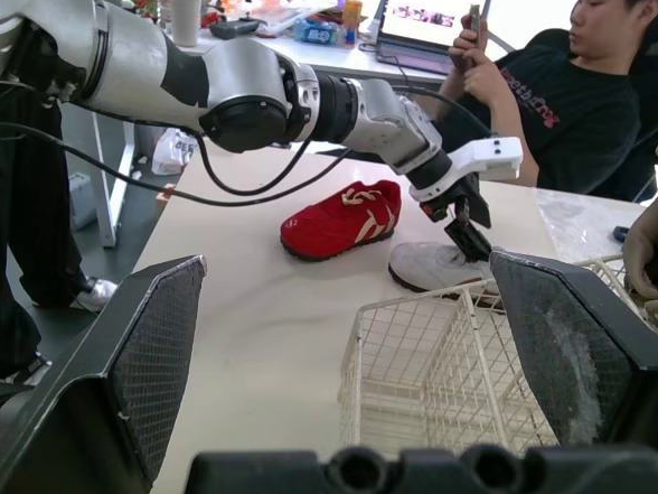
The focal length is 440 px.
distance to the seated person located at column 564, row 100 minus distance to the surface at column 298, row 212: 0.387 m
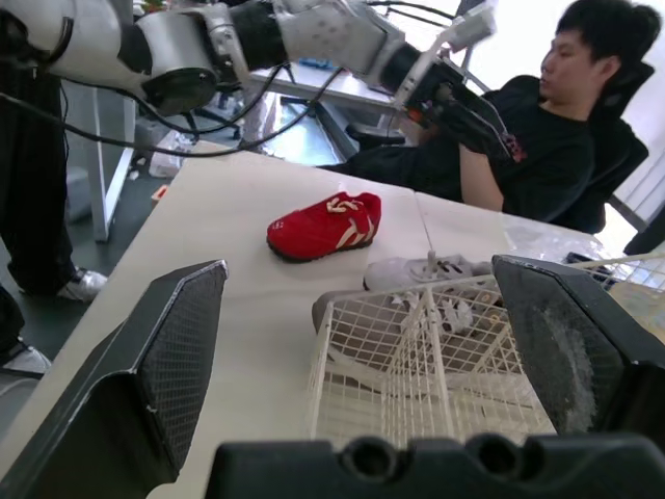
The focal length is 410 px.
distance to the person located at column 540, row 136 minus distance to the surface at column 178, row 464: 0.849 m
